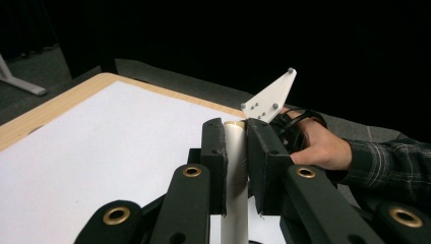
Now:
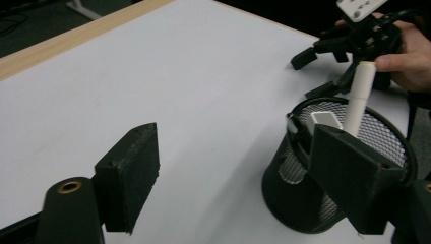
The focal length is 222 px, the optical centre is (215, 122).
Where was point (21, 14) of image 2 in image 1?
out of view
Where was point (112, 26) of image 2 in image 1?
[24, 131]
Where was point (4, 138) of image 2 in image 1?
out of view
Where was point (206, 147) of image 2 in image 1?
out of view
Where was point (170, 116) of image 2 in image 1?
out of view
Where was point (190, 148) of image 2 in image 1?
out of view
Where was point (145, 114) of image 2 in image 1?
out of view
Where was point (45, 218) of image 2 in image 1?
on the gripper
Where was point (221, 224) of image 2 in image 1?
out of view
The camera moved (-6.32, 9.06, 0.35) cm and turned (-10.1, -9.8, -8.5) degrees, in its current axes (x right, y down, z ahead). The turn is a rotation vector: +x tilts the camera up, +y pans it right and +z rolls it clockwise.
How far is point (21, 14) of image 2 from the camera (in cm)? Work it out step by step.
Match in image 1: out of view, so can't triangulate
Depth by eye ≈ 173.0 cm
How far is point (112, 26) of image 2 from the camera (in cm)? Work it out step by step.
Match in image 1: (24, 131)
Lens distortion: small
Corrected for the turn = (24, 131) rotated by (10.1, 9.8, 8.5) degrees = (83, 70)
Parallax in y = 70 − 26 = 44 px
Pixels from centre = 70 − 122 = -52 px
Depth = (focal length × move down − pixels from centre × move ahead) / parallax = (222 × 9.06 − (-52) × 0.35) / 44 = (2011.32 − (-18.2)) / 44 = 2029.52 / 44 = 46.1 cm
